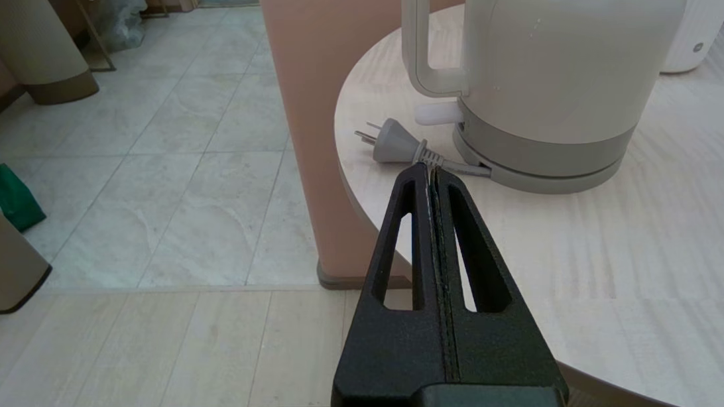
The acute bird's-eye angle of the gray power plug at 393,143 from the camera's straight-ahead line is 75 degrees.
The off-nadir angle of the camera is 45 degrees.
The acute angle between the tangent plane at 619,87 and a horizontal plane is 87 degrees.
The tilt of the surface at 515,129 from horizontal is 86 degrees.
